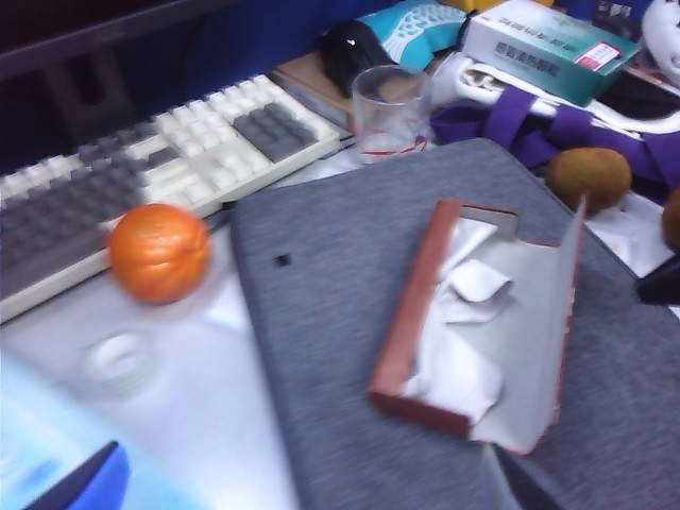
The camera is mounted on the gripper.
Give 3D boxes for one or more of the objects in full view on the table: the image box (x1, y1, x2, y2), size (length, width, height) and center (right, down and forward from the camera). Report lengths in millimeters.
- orange fruit: [107, 204, 211, 304], [69, 54, 66], [-135, 6, 380] mm

